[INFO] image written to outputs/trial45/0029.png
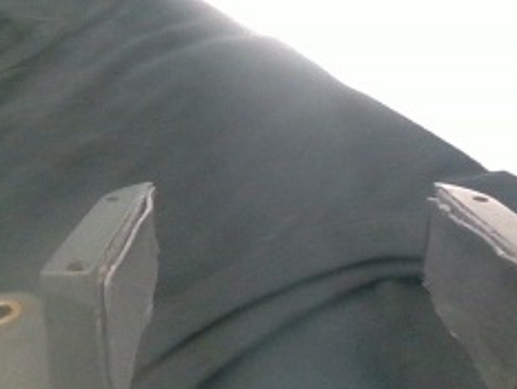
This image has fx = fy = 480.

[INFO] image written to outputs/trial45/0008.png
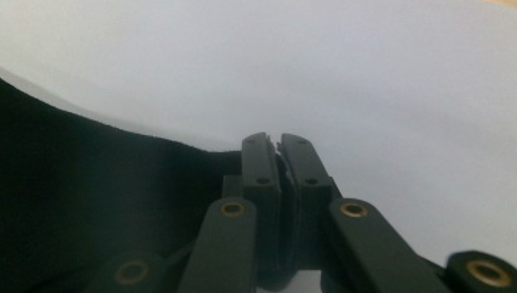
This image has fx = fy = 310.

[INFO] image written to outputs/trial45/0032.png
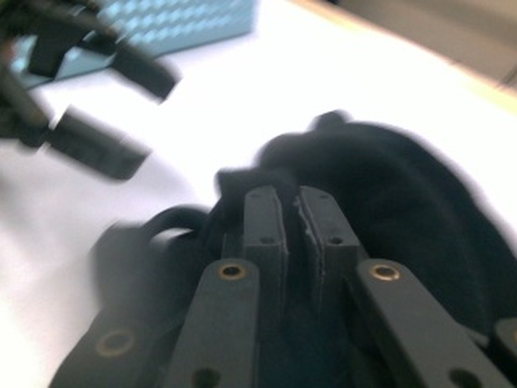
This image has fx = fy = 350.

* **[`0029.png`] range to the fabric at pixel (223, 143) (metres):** 0.201
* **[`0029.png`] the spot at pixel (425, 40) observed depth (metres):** 0.239
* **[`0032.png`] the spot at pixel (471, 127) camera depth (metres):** 0.324
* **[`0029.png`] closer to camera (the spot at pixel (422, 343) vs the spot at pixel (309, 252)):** spot at pixel (422, 343)
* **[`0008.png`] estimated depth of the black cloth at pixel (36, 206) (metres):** 0.134
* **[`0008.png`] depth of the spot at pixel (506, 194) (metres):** 0.152
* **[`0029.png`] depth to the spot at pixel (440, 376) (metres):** 0.126
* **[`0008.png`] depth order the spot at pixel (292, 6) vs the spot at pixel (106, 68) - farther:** spot at pixel (292, 6)
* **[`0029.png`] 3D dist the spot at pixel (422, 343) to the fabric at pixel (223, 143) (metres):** 0.109
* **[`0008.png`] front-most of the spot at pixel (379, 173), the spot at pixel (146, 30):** spot at pixel (379, 173)
